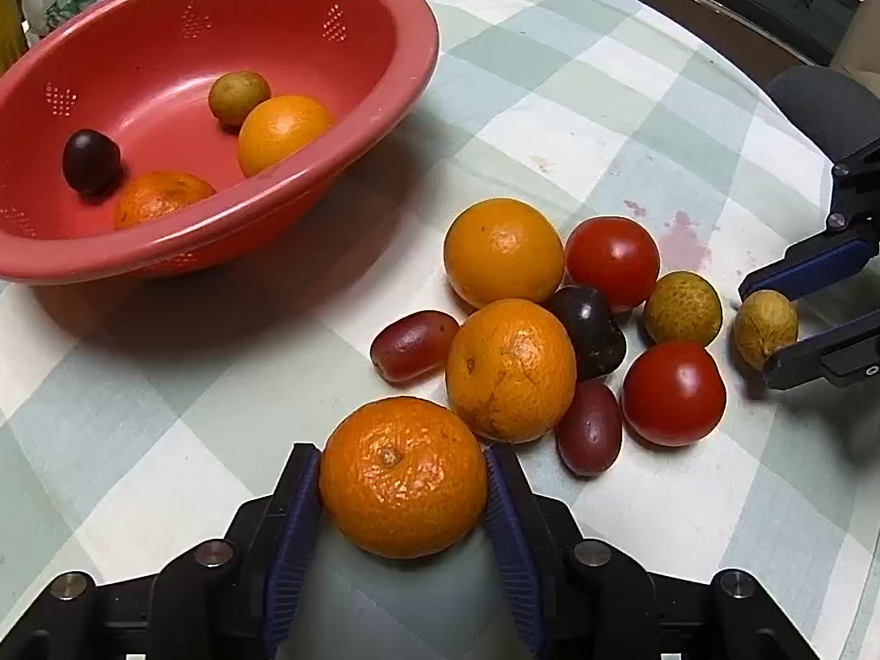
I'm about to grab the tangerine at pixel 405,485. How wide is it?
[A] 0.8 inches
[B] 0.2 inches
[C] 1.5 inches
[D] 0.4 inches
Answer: C
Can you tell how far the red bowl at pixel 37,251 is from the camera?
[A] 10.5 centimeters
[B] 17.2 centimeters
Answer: A
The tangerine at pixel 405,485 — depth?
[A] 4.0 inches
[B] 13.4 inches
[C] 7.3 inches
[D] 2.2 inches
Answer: A
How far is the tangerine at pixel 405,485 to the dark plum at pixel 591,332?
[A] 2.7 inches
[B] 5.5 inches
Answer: A
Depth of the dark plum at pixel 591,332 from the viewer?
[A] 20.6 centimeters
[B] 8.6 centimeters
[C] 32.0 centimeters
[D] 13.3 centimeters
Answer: D
